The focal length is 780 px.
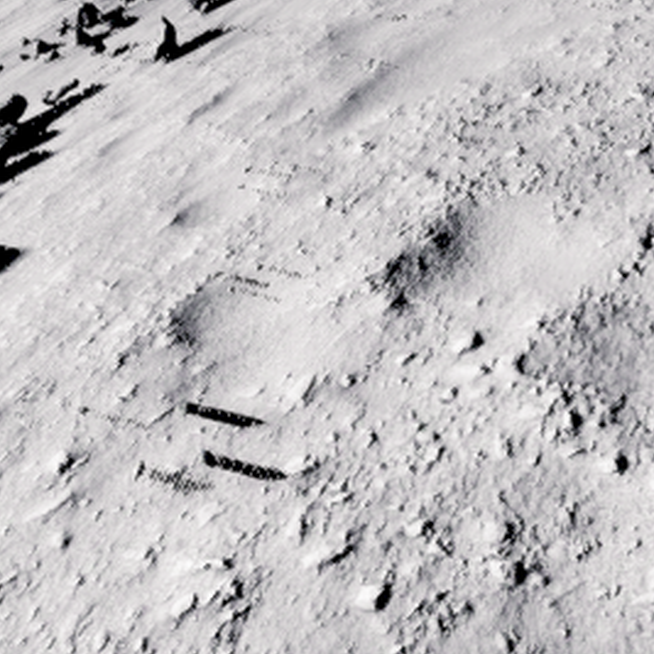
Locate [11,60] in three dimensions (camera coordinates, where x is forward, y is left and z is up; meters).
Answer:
(20.52, 7.85, 6.45)

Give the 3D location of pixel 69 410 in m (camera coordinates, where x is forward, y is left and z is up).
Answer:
(3.13, 1.04, -0.35)

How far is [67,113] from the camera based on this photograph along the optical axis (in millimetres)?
10065

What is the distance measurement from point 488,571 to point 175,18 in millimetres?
12859

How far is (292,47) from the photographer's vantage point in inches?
278

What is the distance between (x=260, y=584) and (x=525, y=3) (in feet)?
14.7

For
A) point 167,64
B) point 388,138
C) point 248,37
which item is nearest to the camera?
point 388,138

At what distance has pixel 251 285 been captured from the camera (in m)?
3.39

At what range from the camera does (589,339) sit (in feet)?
7.38

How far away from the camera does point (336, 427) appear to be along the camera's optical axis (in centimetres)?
230

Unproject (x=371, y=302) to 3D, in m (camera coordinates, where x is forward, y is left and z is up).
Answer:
(2.83, -0.16, 0.07)

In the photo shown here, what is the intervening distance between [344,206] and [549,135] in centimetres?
93

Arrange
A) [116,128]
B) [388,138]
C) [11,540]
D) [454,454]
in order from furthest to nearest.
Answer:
[116,128] > [388,138] > [11,540] > [454,454]

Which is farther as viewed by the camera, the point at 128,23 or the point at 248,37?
the point at 128,23

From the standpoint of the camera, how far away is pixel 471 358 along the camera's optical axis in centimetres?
236

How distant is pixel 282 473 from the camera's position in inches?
87.0

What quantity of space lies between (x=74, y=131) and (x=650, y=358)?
7850 millimetres

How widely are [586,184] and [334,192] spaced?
4.22 ft

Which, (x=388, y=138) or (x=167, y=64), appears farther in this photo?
(x=167, y=64)

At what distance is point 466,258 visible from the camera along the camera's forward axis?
2.86 meters

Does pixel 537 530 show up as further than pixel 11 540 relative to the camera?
No

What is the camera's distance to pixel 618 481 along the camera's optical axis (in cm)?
178

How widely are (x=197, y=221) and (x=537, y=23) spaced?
2.25 m
